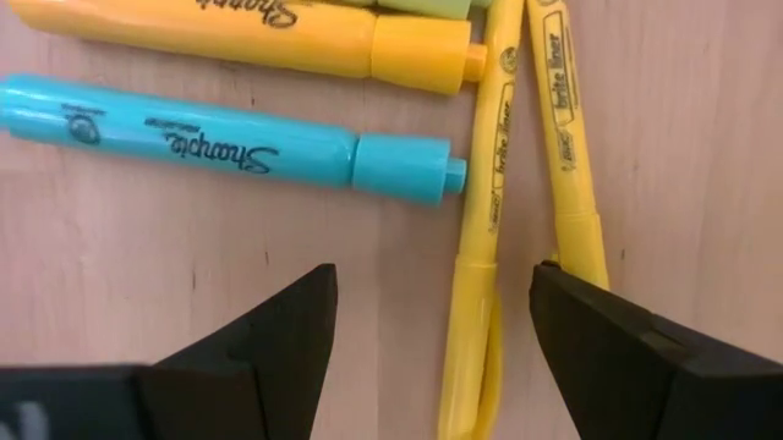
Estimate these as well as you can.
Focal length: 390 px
[request] Assuming the blue marker at (82,116) stays put, should the yellow marker at (578,221) be carried down or up in the picture to reach it?
[reply] Up.
[request] Left or right: in which direction does the yellow marker at (578,221) need to move to be horizontally centred, with the camera kept still?
[reply] Left.
[request] In terms of the image's left and right, which way does the blue marker at (82,116) go to reach the yellow marker at (578,221)?
[reply] Right.
